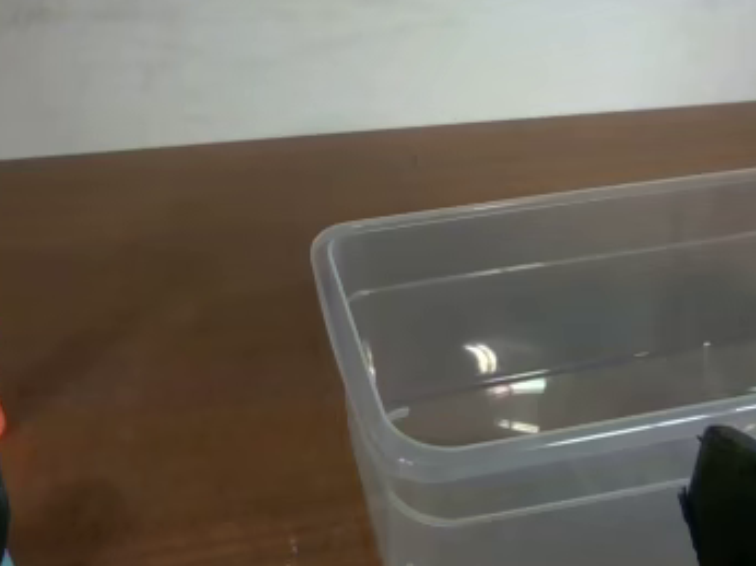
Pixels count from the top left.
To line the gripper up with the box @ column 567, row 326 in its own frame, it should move 10.3 cm to the right and 12.7 cm down.
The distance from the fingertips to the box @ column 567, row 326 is 27.1 cm.
